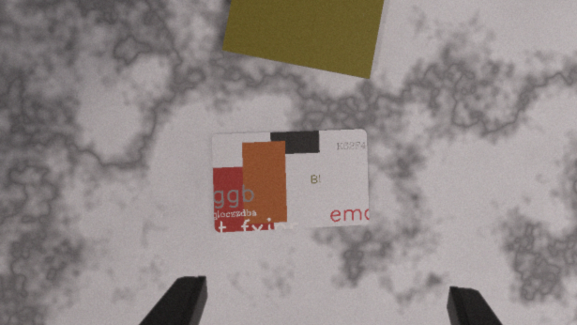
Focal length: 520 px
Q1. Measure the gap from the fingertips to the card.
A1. approximately 15.6cm

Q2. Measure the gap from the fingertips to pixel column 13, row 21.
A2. approximately 23.6cm

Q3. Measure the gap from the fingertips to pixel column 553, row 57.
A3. approximately 22.9cm

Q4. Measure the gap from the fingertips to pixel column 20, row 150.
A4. approximately 21.7cm

